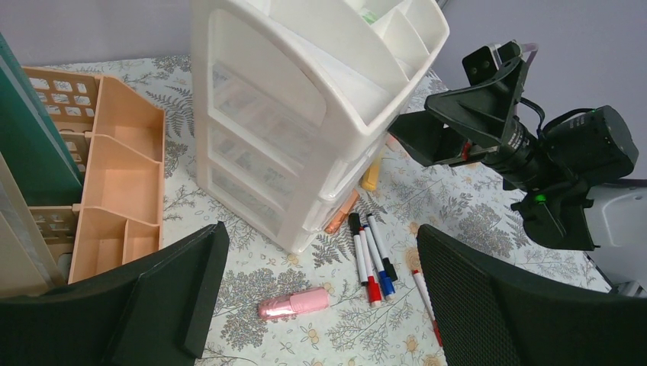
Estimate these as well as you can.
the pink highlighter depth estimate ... 15.4 in.
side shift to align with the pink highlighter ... 0.8 in left.
